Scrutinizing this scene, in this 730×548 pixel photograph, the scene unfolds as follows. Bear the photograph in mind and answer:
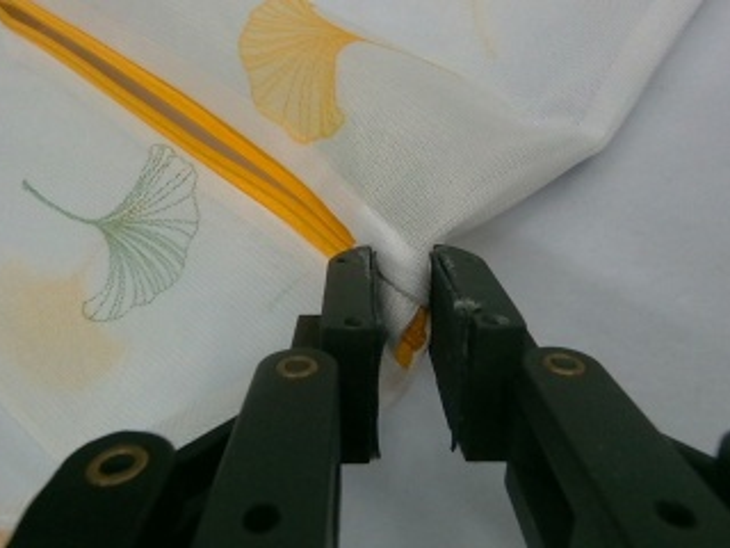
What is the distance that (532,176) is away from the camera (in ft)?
0.387

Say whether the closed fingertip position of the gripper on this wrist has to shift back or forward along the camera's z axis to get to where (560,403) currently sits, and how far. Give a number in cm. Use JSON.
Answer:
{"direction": "back", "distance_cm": 5.0}

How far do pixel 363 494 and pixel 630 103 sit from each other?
0.411ft

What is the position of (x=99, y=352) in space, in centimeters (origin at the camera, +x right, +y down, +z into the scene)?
(-8.0, 2.4, 15.0)

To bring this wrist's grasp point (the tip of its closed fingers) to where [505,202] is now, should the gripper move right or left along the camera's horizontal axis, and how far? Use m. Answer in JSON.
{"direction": "right", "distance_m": 0.023}

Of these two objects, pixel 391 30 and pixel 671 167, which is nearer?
pixel 671 167

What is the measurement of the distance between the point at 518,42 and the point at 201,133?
4.04 inches

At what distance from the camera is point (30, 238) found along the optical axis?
16.5 centimetres

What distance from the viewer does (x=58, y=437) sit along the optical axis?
143 millimetres

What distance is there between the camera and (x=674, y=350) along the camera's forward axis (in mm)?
116

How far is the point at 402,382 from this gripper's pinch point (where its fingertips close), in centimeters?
1.8

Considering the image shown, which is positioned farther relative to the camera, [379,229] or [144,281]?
[144,281]

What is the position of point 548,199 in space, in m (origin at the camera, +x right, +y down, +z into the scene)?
(0.047, -0.019, 0.125)

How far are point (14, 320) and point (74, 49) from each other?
3.93 inches

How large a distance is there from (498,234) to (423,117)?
39 millimetres

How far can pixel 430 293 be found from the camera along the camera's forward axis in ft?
0.346

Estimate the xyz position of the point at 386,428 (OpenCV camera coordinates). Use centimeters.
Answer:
(0.6, 3.9, 12.6)

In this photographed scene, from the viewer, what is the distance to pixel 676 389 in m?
0.113

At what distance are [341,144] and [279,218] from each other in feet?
0.088

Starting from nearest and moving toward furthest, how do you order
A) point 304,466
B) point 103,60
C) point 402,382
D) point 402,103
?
point 304,466, point 402,382, point 402,103, point 103,60

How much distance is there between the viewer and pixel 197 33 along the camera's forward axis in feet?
0.562

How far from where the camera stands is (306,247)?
0.443 ft

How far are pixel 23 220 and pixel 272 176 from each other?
0.092m

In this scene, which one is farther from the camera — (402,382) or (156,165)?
(156,165)

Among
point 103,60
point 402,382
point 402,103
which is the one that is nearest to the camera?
point 402,382

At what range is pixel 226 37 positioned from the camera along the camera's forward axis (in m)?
0.168

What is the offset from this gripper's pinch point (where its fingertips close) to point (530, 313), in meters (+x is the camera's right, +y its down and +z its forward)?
(0.031, 0.004, 0.013)
